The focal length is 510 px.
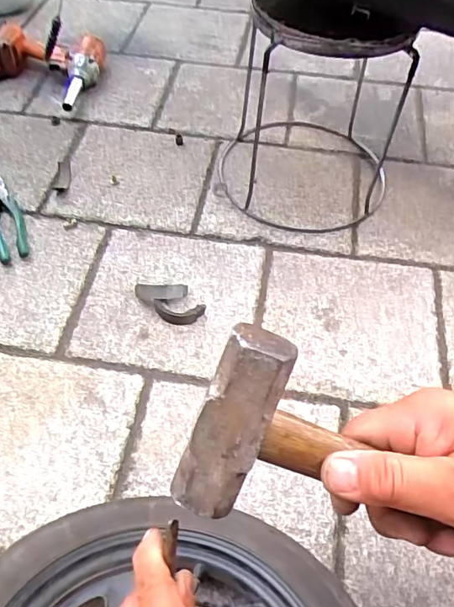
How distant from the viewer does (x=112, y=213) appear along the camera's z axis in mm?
818

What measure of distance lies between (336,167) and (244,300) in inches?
13.75

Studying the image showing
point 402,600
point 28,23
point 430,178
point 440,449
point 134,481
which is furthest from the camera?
point 28,23

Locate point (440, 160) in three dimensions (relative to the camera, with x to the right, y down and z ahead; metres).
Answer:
(0.393, -0.263, 0.970)

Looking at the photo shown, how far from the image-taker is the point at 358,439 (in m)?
0.291

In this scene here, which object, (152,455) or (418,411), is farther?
(152,455)

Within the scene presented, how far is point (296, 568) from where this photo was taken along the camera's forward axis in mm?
443

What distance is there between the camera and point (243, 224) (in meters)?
0.819

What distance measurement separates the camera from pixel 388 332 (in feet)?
2.324

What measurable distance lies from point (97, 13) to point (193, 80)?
315 millimetres

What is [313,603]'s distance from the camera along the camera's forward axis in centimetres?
41.5

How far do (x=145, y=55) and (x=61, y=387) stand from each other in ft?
2.449

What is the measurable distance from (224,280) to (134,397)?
222 millimetres

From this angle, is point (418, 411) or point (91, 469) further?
point (91, 469)

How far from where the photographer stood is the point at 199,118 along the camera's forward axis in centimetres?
97.4

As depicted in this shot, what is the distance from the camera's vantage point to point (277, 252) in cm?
79.1

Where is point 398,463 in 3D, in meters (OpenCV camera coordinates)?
(0.088, 0.083, 0.262)

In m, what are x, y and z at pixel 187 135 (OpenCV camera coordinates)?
(-0.072, -0.301, 0.941)

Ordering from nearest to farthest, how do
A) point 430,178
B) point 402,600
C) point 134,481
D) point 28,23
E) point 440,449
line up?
1. point 440,449
2. point 402,600
3. point 134,481
4. point 430,178
5. point 28,23

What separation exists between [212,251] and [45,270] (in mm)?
244

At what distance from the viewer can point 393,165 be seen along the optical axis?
94.8 cm

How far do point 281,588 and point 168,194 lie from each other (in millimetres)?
610

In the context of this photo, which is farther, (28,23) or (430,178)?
(28,23)
